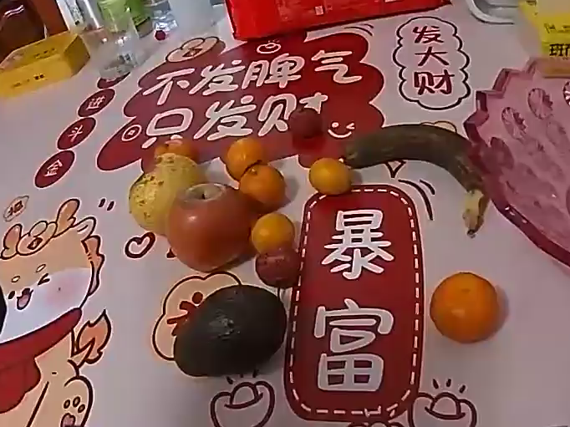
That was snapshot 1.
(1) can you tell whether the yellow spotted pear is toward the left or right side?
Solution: left
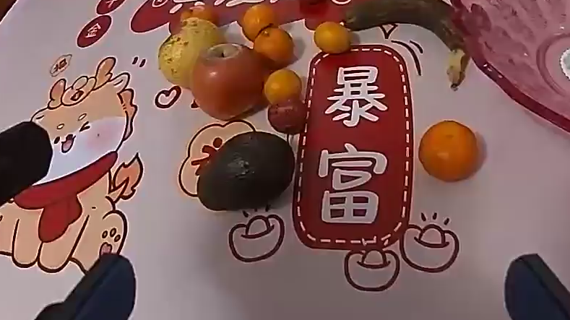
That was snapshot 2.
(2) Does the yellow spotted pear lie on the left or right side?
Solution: left
